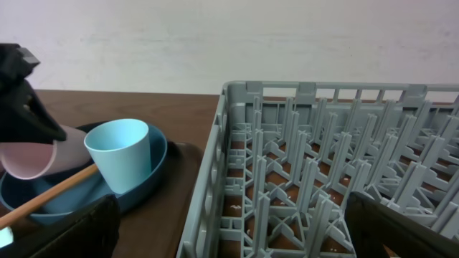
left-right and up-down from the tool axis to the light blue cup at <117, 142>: 6 in left, then 3 in down
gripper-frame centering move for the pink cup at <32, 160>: 9 in left, then 3 in down
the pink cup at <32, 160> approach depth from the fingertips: 6 in
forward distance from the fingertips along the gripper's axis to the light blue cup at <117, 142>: 8 in
